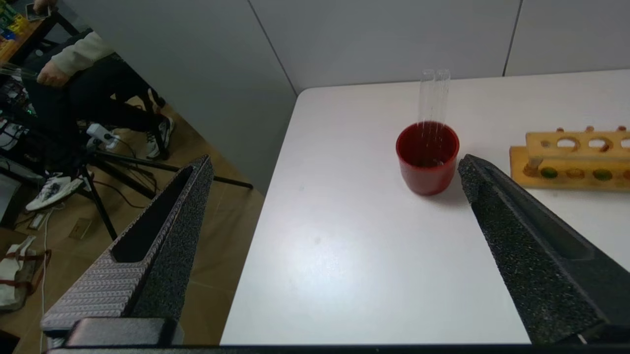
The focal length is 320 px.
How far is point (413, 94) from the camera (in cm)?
60.6
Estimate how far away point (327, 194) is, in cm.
55.2
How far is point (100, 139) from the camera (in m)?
2.20
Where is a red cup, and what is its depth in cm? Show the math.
Location: (427, 153)
Opposite edges: (423, 122), (435, 193)
Apparent size = √((435 - 423)² + (193 - 122)²) = 72 px
True size ≈ 10.7 cm
Distance = focal length · true size / apparent size = 320 · 10.7 / 72 = 47.6 cm
